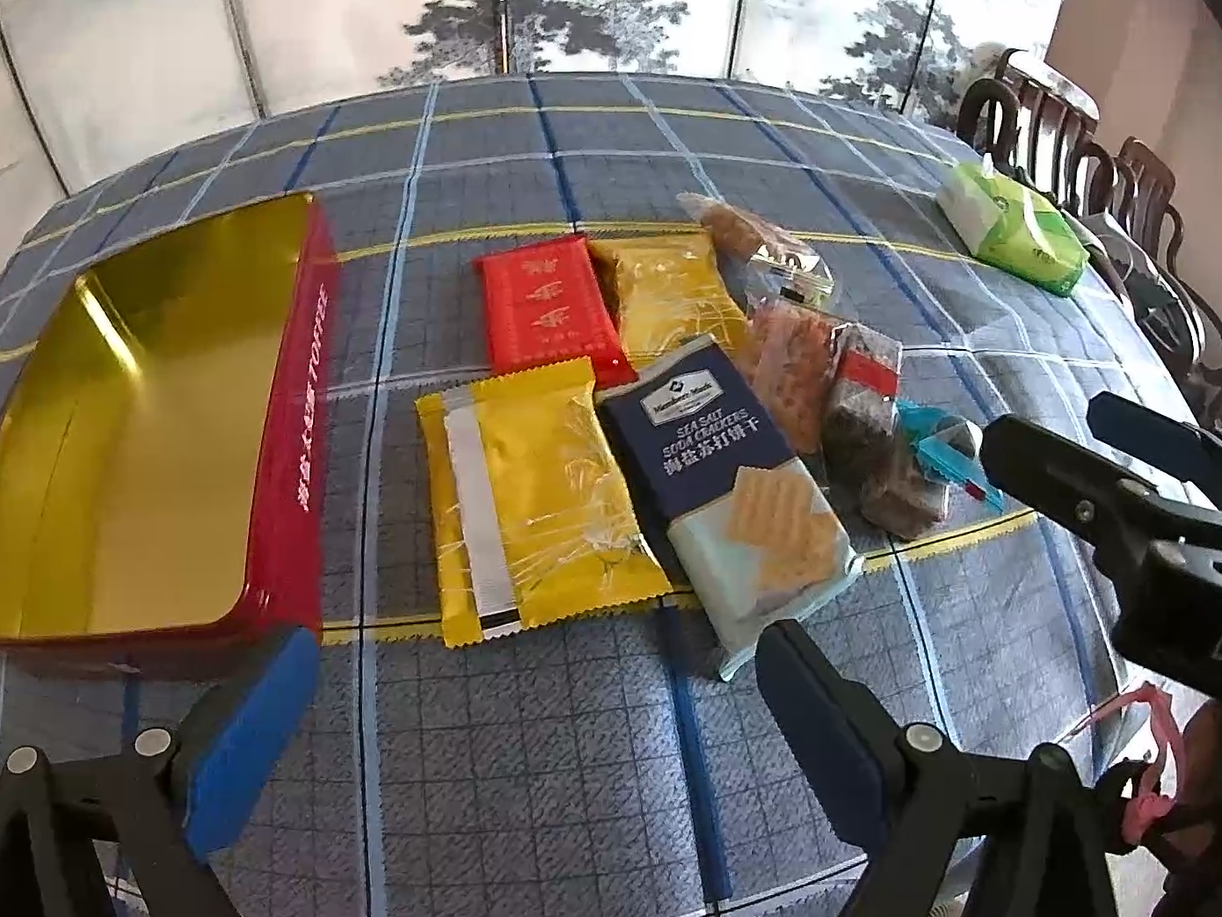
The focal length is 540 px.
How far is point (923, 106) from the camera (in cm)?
87.8
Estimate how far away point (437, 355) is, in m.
0.242
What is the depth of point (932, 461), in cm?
15.5
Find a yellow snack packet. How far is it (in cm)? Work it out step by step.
Pixel: (540, 538)
Edges: (434, 522), (620, 475)
Apparent span = sqrt((620 - 434)^2 + (522 - 475)^2) = 192 px
Real span ≈ 6.6 cm
Distance = focal length * real span / apparent span = 540 * 6.6 / 192 = 18.6 cm
